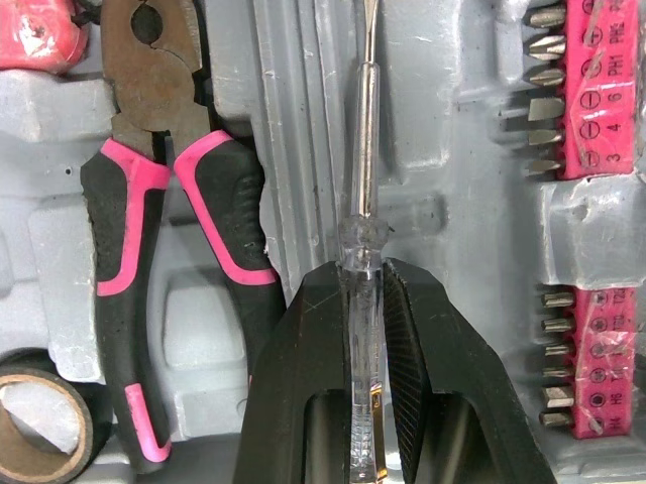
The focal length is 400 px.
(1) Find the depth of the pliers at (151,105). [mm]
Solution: Estimated at 104 mm.
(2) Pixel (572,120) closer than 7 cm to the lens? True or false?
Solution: false
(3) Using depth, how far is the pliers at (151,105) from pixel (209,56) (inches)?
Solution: About 0.8 in.
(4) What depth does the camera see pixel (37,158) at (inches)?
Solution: The camera is 4.3 in from pixel (37,158).
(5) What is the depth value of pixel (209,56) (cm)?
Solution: Roughly 10.5 cm.
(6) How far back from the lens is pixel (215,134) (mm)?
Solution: About 106 mm from the camera.
